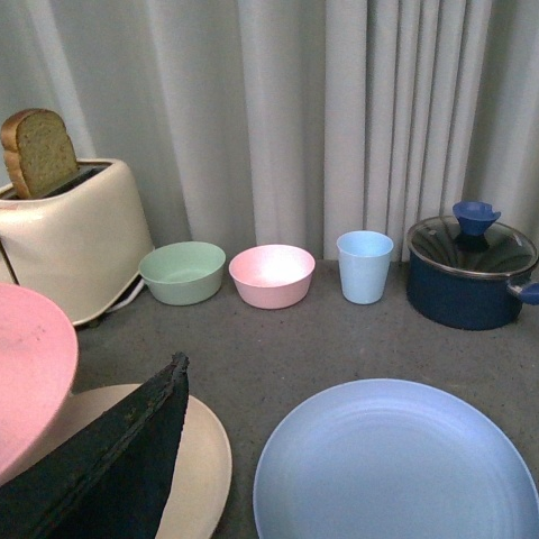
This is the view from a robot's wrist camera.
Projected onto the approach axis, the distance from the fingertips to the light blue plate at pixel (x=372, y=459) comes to 7 inches.
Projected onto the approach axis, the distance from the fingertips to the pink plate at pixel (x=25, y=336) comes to 8 inches.
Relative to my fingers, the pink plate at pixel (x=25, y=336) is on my left.
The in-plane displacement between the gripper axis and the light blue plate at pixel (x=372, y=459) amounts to 1 inch to the right and 11 inches down.
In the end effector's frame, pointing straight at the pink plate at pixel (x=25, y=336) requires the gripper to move down.
